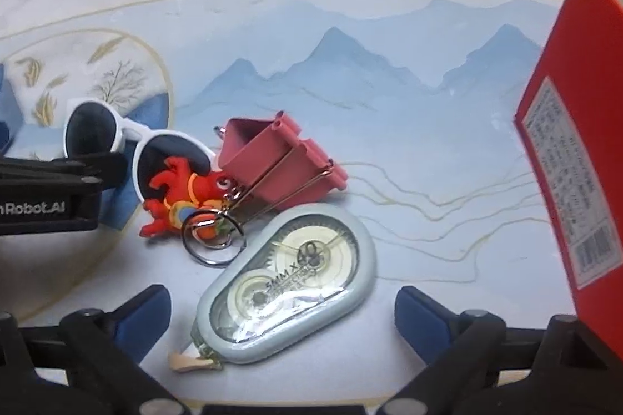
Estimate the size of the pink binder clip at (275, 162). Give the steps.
Physical size ≈ 5.2 cm
Opposite edges: (231, 119), (314, 201)
Apparent size = √((314 - 231)² + (201 - 119)²) = 117 px
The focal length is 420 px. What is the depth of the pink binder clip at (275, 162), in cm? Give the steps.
Distance from the camera = focal length · physical size / apparent size = 420 · 5.2 / 117 = 18.7 cm
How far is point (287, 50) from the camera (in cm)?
25.8
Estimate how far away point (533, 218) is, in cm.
18.7
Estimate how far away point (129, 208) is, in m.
0.207
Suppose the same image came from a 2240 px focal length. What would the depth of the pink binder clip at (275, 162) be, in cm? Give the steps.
Distance from the camera = focal length · physical size / apparent size = 2240 · 5.2 / 117 = 99.6 cm
